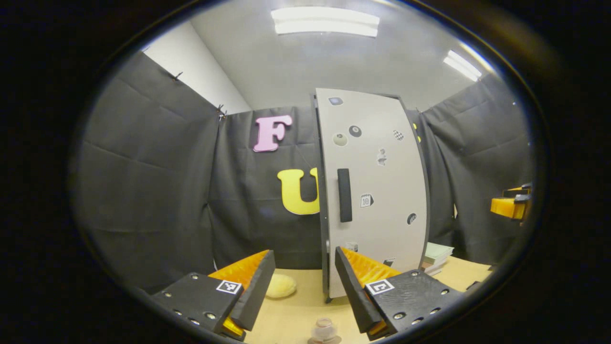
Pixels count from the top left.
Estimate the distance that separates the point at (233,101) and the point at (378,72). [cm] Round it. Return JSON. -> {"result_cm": 230}
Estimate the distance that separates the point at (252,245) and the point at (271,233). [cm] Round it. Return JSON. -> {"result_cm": 18}
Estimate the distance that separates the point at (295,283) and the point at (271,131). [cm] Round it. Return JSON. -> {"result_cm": 112}
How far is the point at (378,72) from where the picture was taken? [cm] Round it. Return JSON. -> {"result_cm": 161}
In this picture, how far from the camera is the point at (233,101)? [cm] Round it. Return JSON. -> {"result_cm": 199}
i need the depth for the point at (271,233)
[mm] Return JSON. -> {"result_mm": 883}
